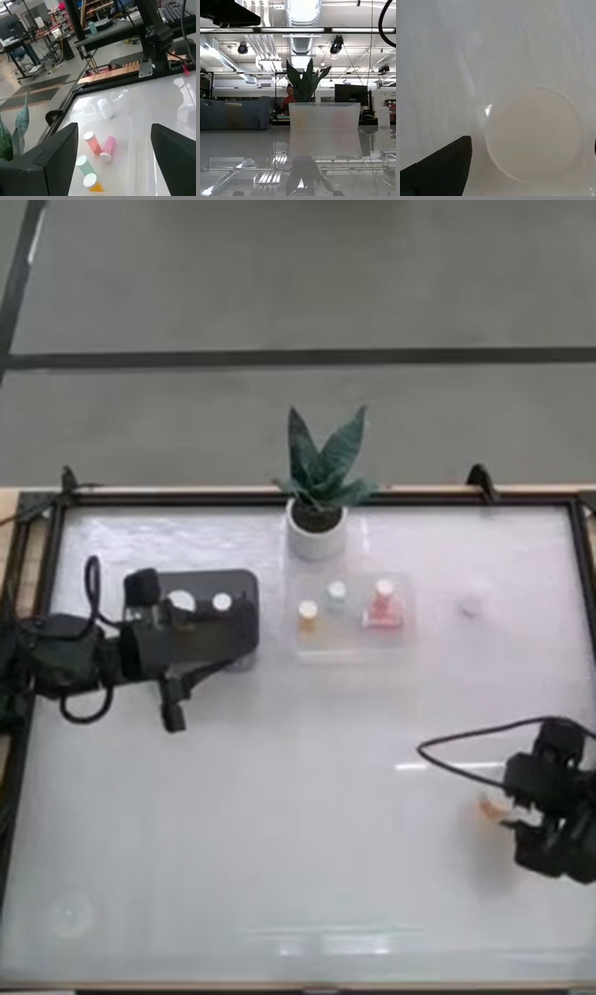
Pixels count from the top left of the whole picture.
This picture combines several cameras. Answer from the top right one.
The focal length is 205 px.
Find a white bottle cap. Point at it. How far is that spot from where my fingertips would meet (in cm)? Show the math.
Where the fingertips would meet: at (538, 146), depth ≈ 10.9 cm
White bottle cap: at (532, 132), depth ≈ 9.7 cm
Forward = object depth - fingertip depth = 9.7 - 10.9 = -1.2 cm
Right of the fingertips ≈ -0.4 cm
Down from the fingertips ≈ -0.8 cm
Straight-line distance = sqrt(forward^2 + right^2 + down^2) = sqrt((-1.2)^2 + (-0.4)^2 + (-0.8)^2) = 1.5 cm
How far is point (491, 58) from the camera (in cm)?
16.7
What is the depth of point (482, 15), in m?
0.173
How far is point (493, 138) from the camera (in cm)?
9.5
